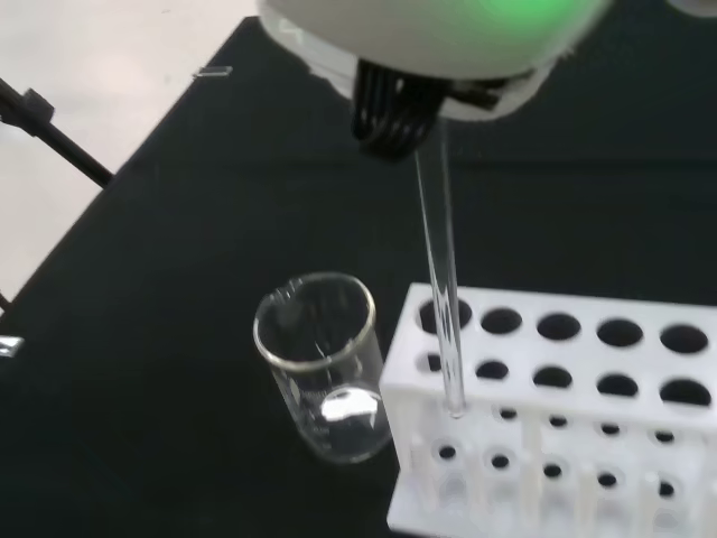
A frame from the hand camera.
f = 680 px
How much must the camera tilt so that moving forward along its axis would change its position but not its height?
42°
